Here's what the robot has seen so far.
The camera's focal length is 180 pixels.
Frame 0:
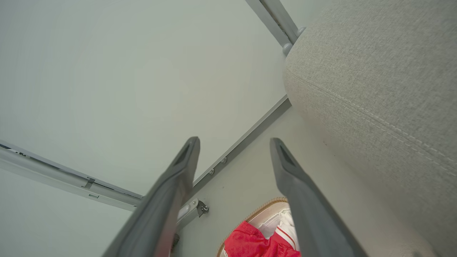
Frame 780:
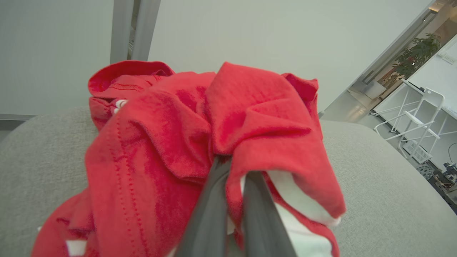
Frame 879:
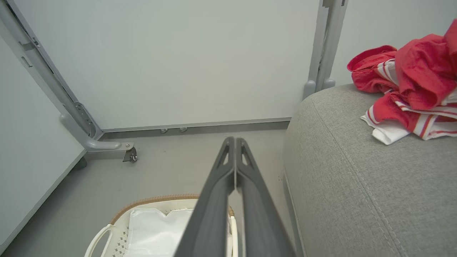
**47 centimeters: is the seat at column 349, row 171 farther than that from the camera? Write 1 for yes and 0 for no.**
0

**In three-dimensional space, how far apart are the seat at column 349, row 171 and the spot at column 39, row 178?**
approximately 90 centimeters

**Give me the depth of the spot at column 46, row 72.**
approximately 64 centimeters

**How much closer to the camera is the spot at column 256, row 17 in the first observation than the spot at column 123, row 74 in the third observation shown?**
11 centimeters

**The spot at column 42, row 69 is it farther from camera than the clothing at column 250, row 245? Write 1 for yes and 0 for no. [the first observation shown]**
1

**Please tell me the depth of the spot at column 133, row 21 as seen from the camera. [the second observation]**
approximately 37 centimeters

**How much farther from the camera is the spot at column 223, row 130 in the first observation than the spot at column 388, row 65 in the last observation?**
53 centimeters

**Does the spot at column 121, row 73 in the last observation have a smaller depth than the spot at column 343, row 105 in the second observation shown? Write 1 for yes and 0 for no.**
1

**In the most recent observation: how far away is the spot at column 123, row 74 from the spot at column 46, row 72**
approximately 30 centimeters

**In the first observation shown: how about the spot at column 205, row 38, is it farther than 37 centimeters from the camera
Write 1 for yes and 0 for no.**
1

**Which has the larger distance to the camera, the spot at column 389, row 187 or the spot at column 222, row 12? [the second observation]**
the spot at column 222, row 12

